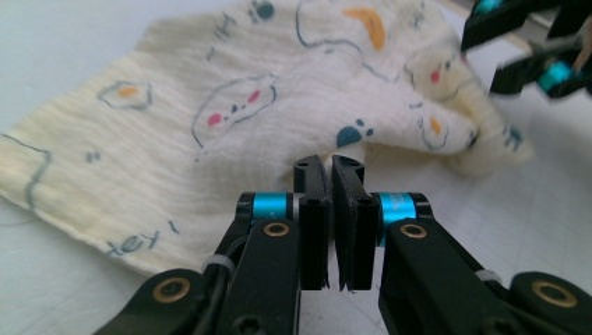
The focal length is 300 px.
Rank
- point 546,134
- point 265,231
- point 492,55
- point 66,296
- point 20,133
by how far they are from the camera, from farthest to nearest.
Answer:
1. point 492,55
2. point 546,134
3. point 20,133
4. point 66,296
5. point 265,231

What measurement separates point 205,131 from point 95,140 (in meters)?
0.055

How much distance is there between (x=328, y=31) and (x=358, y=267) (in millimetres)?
143

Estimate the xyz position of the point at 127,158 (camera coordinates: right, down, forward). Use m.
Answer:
(-0.084, -0.005, 0.151)

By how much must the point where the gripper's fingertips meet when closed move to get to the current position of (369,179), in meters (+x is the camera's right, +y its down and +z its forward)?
(0.033, -0.001, 0.064)

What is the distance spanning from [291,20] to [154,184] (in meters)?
0.120

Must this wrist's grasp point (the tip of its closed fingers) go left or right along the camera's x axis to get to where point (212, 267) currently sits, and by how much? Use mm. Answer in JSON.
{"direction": "left", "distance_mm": 27}

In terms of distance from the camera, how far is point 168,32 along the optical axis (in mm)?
186

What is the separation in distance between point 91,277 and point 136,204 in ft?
0.112

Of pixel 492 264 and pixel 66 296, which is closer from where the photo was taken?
pixel 66 296

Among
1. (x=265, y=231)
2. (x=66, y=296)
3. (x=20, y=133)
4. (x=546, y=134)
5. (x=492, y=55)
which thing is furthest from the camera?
(x=492, y=55)

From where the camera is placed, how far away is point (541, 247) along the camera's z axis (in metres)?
0.183

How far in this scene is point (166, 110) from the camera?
0.168m

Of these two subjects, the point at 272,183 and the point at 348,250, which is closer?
the point at 348,250

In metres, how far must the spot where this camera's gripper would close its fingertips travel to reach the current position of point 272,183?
0.019

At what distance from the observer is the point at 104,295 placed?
113mm

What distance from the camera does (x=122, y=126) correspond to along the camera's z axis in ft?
0.529

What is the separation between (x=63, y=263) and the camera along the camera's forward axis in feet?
0.382

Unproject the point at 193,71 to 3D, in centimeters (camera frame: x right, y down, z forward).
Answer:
(-6.1, -5.7, 18.0)

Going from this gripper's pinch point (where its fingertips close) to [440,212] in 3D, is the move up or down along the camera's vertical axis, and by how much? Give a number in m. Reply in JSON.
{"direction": "down", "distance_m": 0.020}

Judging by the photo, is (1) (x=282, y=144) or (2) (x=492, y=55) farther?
(2) (x=492, y=55)

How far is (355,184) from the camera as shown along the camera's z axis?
88 millimetres

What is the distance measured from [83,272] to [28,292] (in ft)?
0.054

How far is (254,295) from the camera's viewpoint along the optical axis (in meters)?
0.052

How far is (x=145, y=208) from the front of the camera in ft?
0.451

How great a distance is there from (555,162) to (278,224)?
27.5 centimetres

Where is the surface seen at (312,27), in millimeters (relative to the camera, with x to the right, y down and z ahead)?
(9, -82, 177)
